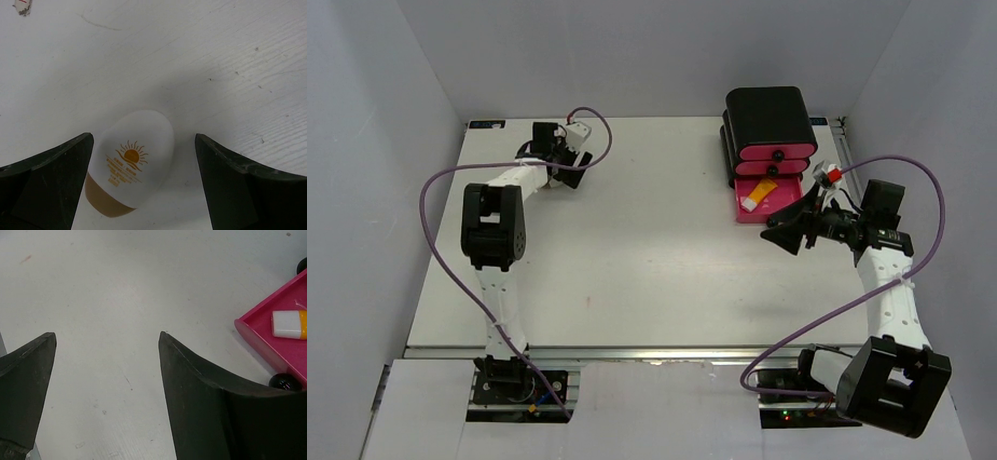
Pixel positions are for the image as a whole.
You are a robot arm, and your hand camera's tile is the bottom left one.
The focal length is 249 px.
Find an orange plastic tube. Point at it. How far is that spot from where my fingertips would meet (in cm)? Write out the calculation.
Where the fingertips would meet: at (106, 339), depth: about 14.9 cm
Orange plastic tube: at (303, 325), depth: about 28.2 cm
Forward = object depth - fingertip depth = 28.2 - 14.9 = 13.3 cm
Right of the fingertips: about 22.2 cm
Down from the fingertips: about -0.1 cm
Total distance = sqrt(forward^2 + right^2 + down^2) = sqrt(13.3^2 + 22.2^2 + (-0.1)^2) = 25.9 cm
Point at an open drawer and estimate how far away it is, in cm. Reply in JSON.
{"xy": [297, 298], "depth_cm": 31.3}
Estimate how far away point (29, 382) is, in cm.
10.8
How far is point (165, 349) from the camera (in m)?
0.132
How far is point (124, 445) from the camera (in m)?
0.309
